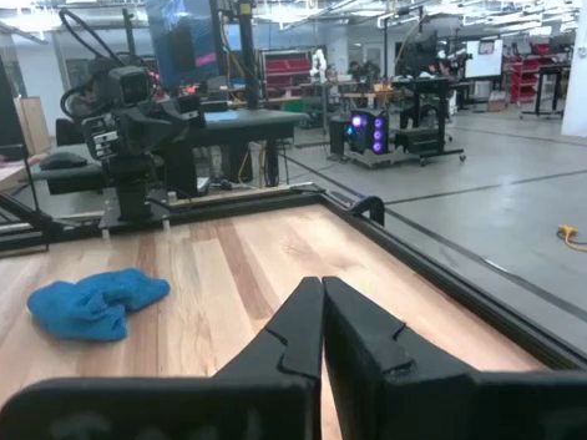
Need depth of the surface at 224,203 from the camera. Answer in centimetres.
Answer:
84.9 centimetres.
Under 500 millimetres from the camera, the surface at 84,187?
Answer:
No.
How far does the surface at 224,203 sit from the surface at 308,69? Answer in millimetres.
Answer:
4926 millimetres.
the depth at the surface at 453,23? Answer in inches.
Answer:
218.7 inches.
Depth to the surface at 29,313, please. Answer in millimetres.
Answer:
483 millimetres.
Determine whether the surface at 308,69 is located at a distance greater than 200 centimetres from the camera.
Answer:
Yes.
